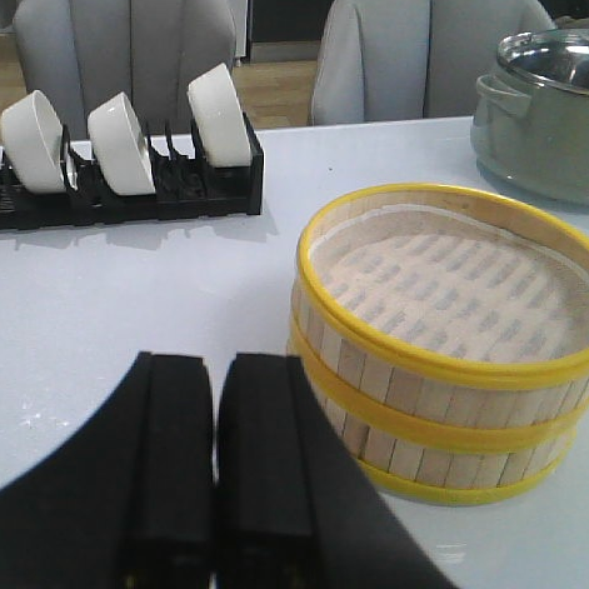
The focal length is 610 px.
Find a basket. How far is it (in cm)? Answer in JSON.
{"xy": [454, 338], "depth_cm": 41.5}
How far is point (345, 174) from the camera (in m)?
0.79
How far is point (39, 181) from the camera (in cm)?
66.8
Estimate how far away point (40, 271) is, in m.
0.62
